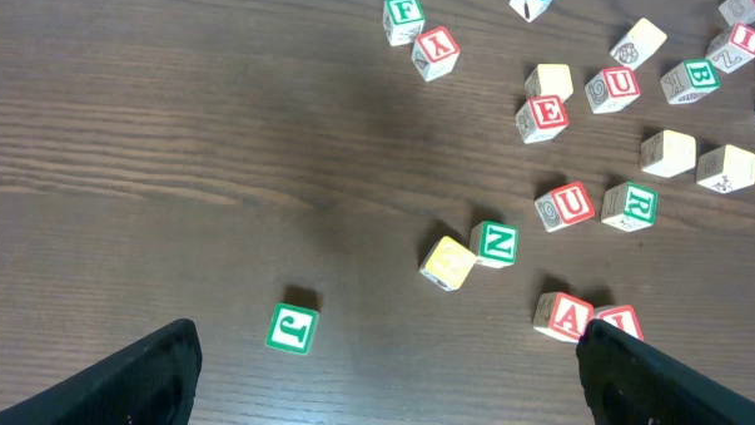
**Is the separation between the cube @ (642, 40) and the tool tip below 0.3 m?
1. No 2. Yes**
1

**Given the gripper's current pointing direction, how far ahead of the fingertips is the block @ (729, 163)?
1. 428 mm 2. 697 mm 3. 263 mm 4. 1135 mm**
3

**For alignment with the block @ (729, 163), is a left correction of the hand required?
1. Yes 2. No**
2

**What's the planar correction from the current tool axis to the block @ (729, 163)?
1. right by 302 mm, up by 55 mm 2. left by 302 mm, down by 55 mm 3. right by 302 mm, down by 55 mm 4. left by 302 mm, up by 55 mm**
3

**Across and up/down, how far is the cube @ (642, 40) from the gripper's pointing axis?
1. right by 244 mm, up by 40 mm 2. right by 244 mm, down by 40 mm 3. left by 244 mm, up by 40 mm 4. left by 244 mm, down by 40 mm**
1

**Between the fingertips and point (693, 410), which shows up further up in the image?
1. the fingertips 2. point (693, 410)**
1

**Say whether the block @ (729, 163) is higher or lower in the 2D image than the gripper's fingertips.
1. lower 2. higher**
2

